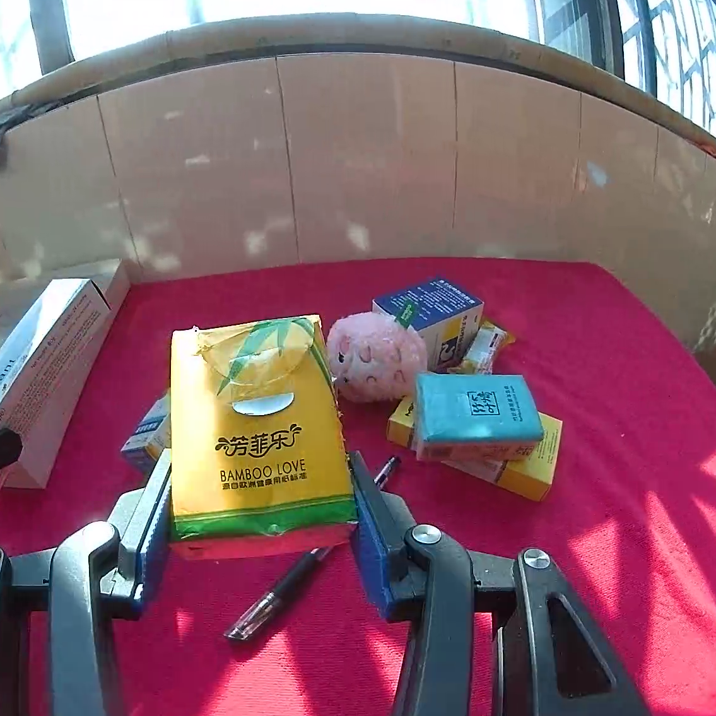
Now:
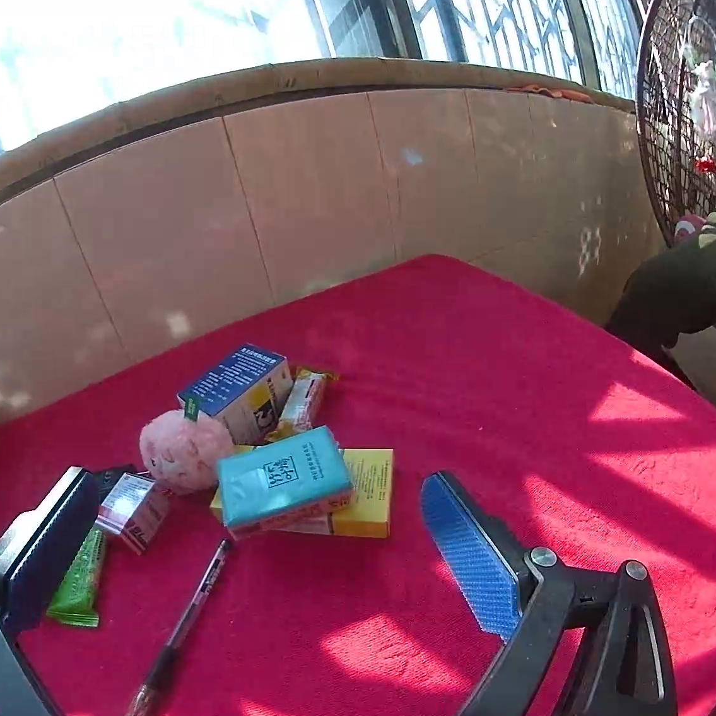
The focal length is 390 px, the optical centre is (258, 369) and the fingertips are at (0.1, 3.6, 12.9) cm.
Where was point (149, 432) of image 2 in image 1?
[345, 326]
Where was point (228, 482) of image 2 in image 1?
[430, 398]
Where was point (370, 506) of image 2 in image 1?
[540, 465]
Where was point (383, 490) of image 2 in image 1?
[551, 455]
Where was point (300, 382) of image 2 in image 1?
[484, 331]
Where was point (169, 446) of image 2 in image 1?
[371, 345]
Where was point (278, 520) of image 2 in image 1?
[470, 450]
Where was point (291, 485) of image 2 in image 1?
[492, 419]
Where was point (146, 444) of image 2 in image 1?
[338, 337]
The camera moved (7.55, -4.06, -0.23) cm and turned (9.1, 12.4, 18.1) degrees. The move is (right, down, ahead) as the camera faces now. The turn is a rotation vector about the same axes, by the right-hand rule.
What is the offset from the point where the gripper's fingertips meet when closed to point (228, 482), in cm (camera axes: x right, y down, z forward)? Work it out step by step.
In image 1: (430, 398)
Lens distortion: too large to triangulate
Depth ≈ 22.1 cm
Right of the camera ≈ -1.8 cm
Down from the camera ≈ 6.7 cm
Offset = (right, down, depth) - fingertips = (-1.8, 6.7, 22.1) - (0.1, 3.6, 12.9) = (-1.9, 3.1, 9.2) cm
Would closing now pinch that exact spot? no
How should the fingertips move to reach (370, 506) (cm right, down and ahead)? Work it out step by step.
In image 1: (540, 465)
Lens distortion: too large to triangulate
Depth ≈ 21.2 cm
Right of the camera ≈ 6.6 cm
Down from the camera ≈ 8.0 cm
Offset = (right, down, depth) - fingertips = (6.6, 8.0, 21.2) - (0.1, 3.6, 12.9) = (6.5, 4.4, 8.3) cm
Would closing now pinch that exact spot? no
